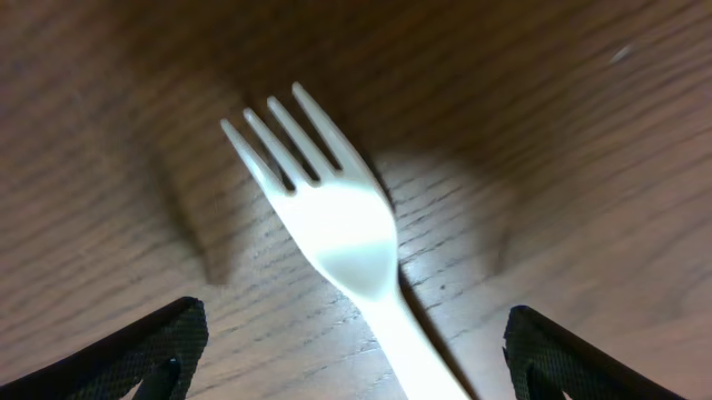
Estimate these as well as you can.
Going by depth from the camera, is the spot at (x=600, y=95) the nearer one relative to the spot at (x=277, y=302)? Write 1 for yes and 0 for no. 1
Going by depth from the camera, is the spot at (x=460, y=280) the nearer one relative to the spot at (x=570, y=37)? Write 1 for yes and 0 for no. 0
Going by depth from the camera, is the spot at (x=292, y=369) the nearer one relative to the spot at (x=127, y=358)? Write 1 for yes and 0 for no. 0
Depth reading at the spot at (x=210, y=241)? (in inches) About 3.8 inches.
